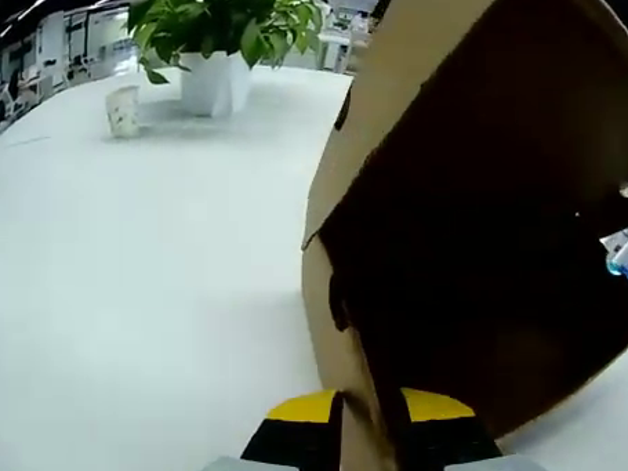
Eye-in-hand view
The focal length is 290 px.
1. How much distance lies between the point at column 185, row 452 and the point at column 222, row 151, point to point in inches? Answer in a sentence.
The vector from the point at column 185, row 452 to the point at column 222, row 151 has a length of 14.4 inches.
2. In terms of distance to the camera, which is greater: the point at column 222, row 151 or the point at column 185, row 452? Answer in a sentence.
As for the point at column 222, row 151 and the point at column 185, row 452, the farther away is the point at column 222, row 151.
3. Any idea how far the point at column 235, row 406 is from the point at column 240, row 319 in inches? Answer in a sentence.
Between the point at column 235, row 406 and the point at column 240, row 319, the distance is 2.6 inches.
